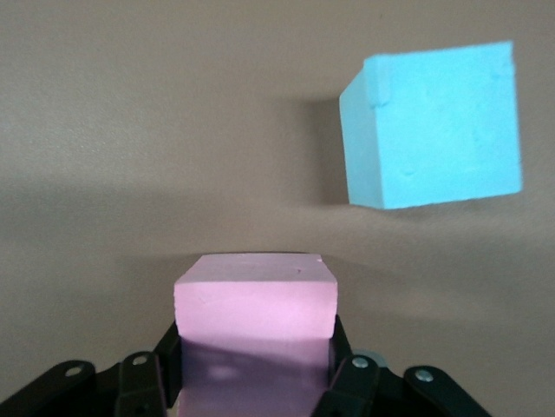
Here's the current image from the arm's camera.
measured depth of point (x=193, y=140) (inches) = 7
small matte pink foam cube pixel = (x=255, y=300)
point (x=253, y=145) depth (inches) = 7
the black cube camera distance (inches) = black cube not visible
